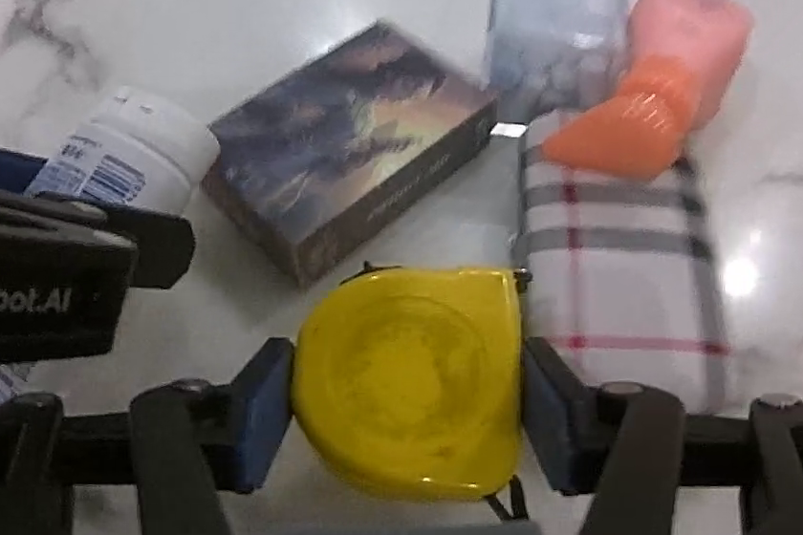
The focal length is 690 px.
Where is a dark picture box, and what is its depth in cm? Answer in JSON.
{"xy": [344, 154], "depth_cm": 19.9}
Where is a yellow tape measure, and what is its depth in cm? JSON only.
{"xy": [411, 383], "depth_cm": 11.6}
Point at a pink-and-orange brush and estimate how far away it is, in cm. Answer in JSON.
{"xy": [660, 87], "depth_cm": 18.8}
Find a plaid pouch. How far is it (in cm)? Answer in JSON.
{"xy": [621, 268], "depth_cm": 17.5}
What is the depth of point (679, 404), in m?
0.084
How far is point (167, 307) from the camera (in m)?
0.189
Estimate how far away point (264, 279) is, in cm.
19.4
